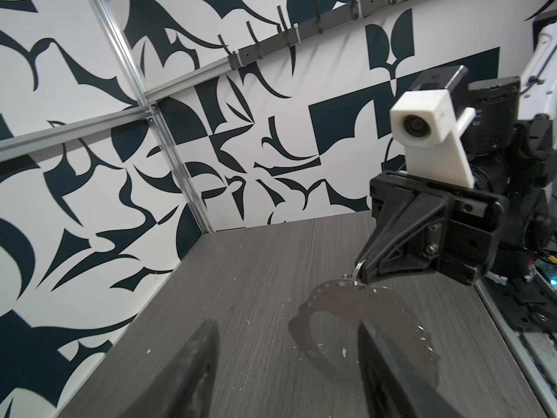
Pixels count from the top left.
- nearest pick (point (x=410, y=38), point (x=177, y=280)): Point (x=410, y=38)
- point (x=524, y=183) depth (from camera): 24.1cm
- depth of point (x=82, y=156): 55.4cm
